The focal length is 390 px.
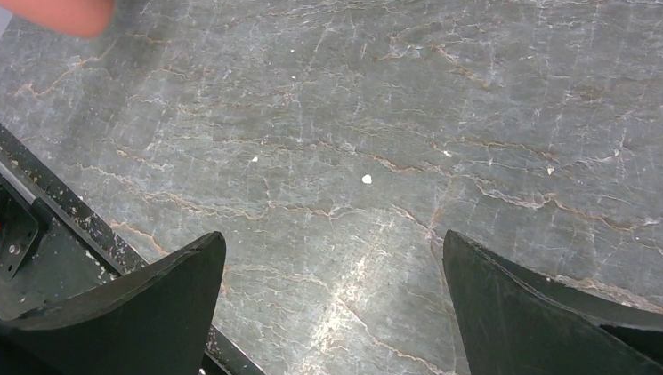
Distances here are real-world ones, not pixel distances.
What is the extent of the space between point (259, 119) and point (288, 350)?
0.180 m

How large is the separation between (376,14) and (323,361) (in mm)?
253

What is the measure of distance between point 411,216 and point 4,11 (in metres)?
0.706

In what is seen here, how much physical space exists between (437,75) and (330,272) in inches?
6.00

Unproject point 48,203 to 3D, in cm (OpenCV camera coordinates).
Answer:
(-31.1, 1.8, 42.1)

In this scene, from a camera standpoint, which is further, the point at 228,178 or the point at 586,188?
the point at 228,178

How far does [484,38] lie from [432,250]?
144mm

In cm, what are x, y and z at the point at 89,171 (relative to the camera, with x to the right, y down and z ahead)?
(-25.1, -1.7, 39.8)

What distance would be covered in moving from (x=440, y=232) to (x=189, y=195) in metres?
0.213

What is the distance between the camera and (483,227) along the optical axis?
0.224 metres

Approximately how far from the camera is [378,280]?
0.242m

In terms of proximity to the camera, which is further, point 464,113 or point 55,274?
point 55,274

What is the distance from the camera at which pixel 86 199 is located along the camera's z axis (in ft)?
1.275

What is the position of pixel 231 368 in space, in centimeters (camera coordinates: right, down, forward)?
(-7.2, 13.0, 27.3)

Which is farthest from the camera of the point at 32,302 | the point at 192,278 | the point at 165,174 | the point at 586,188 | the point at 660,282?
the point at 32,302

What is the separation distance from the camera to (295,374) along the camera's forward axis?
24.9cm

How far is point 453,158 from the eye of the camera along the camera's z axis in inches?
9.54

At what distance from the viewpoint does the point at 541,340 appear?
77 millimetres

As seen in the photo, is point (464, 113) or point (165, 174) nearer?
point (464, 113)

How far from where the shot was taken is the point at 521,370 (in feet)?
0.278

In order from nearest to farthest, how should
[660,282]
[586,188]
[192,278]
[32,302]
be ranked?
[192,278] < [660,282] < [586,188] < [32,302]

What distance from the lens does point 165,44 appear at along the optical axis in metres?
0.399

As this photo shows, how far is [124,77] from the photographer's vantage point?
1.360 ft
